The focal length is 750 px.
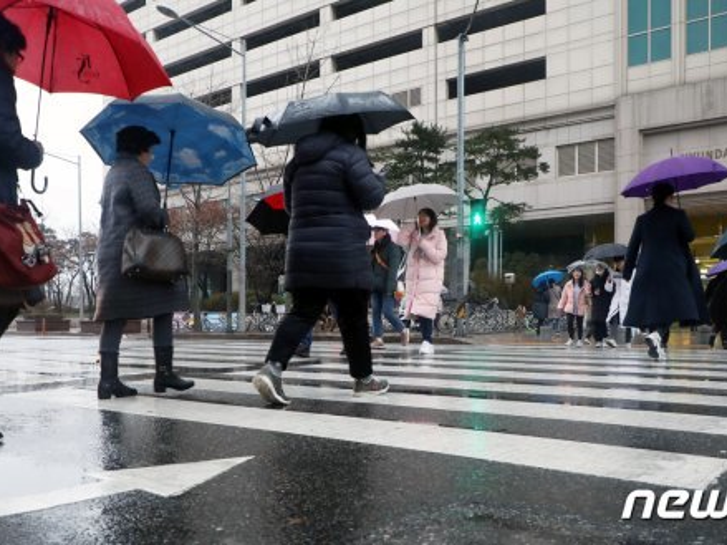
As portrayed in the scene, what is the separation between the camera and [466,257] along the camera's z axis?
62.5ft

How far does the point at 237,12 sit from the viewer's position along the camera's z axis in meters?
49.6

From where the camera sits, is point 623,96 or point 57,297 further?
point 57,297

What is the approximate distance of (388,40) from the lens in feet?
141

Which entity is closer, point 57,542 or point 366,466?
point 57,542

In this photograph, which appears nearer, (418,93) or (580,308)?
(580,308)

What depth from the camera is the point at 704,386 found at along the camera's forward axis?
18.6 feet

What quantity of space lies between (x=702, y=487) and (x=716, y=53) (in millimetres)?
35241

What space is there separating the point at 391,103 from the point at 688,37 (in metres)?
33.4

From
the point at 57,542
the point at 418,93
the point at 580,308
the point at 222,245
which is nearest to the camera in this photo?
the point at 57,542

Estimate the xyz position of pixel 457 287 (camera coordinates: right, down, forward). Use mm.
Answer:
(2240, 356, 18146)

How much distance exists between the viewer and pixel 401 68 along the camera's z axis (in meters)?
42.2

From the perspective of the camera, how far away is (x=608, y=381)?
610cm

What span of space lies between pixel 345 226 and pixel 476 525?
2.74 m

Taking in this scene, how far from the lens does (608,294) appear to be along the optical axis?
46.6ft

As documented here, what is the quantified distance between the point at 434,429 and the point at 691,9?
116ft

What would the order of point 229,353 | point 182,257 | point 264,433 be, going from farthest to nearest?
point 229,353 > point 182,257 > point 264,433

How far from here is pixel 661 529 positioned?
7.16 ft

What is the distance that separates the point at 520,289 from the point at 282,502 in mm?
25615

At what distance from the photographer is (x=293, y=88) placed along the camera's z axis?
144ft

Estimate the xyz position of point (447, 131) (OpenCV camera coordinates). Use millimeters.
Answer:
(4420, -7423, 40016)

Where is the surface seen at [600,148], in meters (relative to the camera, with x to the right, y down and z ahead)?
(11.36, -5.98, 37.04)

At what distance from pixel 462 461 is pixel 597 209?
117ft
